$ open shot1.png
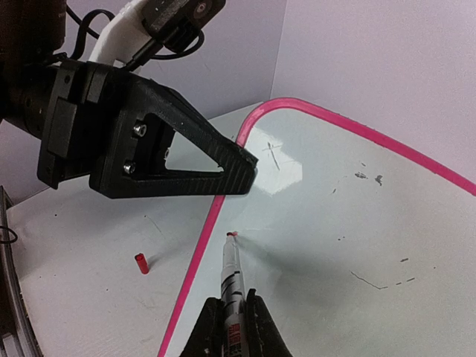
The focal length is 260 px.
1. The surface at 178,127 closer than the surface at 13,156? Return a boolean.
True
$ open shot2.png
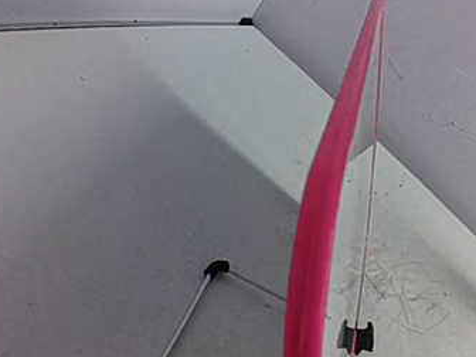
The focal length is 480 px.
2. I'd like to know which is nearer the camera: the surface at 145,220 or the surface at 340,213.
The surface at 145,220.
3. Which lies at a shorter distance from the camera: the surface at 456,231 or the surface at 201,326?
The surface at 201,326.
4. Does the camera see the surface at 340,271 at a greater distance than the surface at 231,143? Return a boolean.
False
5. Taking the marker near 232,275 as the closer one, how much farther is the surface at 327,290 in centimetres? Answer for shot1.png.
About 2.1 cm.
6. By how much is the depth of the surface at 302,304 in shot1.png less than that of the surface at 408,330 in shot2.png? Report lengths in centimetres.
36.5 cm.
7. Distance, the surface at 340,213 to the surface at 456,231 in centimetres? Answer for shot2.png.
About 26.7 cm.
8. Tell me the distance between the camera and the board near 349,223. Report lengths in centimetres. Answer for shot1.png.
About 12.3 cm.
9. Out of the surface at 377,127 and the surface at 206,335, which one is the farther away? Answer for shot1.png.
The surface at 377,127.
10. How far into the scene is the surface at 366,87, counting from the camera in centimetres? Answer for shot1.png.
About 51.4 cm.
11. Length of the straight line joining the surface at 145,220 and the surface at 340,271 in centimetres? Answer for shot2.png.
About 22.4 cm.
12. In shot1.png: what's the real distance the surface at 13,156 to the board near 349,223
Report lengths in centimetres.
About 52.8 cm.
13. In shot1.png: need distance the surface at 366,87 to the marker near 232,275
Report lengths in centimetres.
About 57.1 cm.
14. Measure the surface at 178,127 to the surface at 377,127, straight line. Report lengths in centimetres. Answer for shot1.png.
About 55.9 cm.
